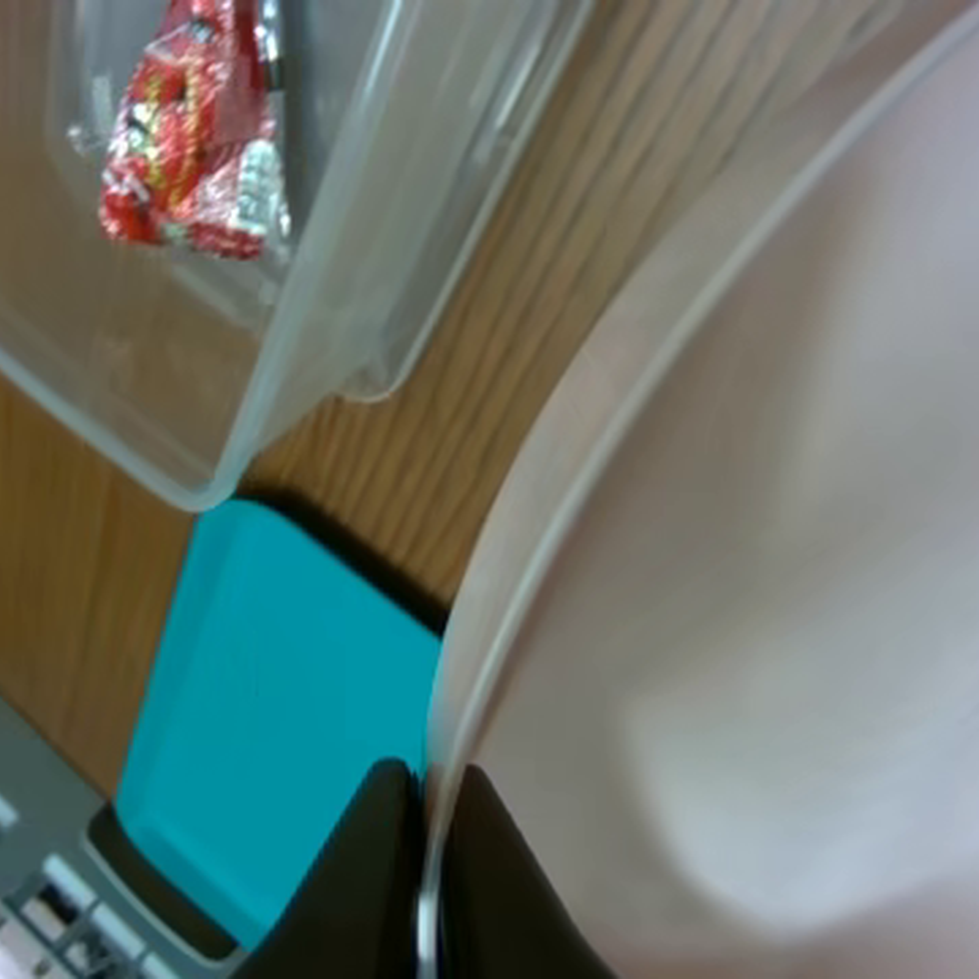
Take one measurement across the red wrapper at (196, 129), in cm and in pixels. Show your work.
Actual size: about 5.3 cm
Opposite edges: (115, 129), (273, 129)
Apparent size = 273 - 115 = 158 px
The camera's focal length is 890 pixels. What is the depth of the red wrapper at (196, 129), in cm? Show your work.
Depth = focal length * actual size / apparent size = 890 * 5.3 / 158 = 29.9 cm
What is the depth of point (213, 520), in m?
0.434
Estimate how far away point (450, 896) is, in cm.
7.1
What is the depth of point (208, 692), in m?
0.539
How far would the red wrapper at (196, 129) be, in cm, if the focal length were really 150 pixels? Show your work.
Depth = focal length * actual size / apparent size = 150 * 5.3 / 158 = 5.0 cm
